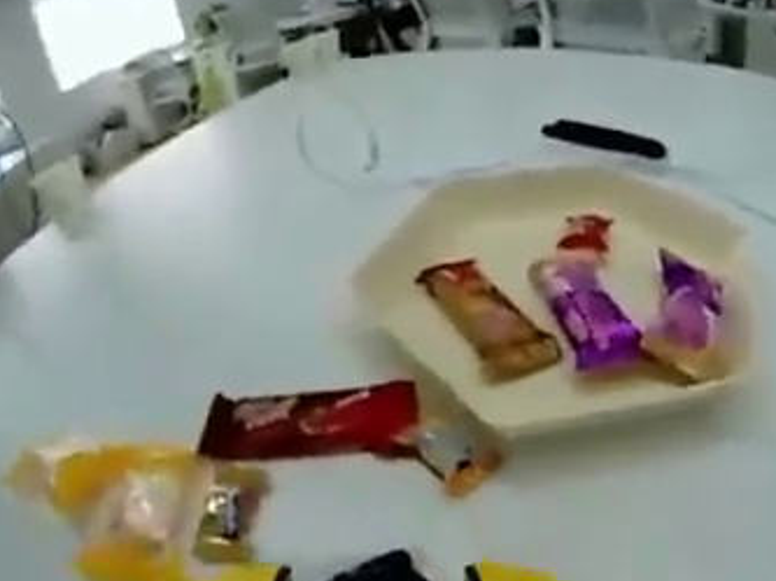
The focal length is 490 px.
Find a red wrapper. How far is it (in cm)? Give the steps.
Pixel: (285, 425)
Edge pixels: (306, 393), (310, 456)
Span in the image = √((310 − 306)² + (456 − 393)²) = 63 px
Real span ≈ 2.8 cm
Depth = focal length × real span ÷ span in the image = 490 × 2.8 ÷ 63 = 21.8 cm
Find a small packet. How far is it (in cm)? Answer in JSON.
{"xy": [513, 348], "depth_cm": 20.9}
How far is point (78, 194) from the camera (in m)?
0.505
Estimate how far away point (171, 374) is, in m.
0.267
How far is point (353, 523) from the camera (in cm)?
17.8
